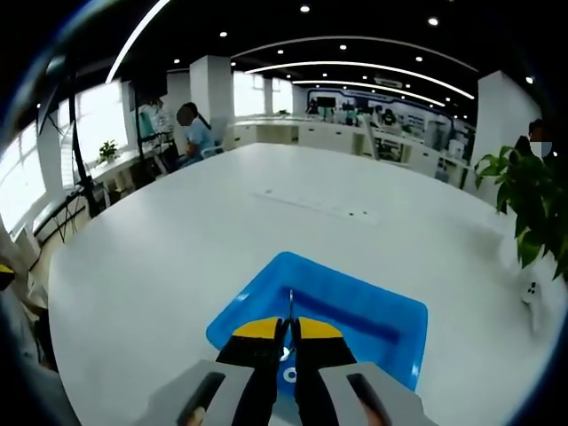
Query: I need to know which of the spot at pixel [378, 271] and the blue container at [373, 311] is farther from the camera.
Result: spot at pixel [378, 271]
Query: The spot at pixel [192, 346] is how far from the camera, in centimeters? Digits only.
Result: 15.2
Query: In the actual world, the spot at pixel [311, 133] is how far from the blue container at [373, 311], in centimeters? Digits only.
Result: 251.0
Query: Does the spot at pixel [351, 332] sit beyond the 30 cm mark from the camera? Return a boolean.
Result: False
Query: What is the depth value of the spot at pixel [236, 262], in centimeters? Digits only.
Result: 26.0
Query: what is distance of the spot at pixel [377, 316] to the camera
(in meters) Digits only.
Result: 0.167
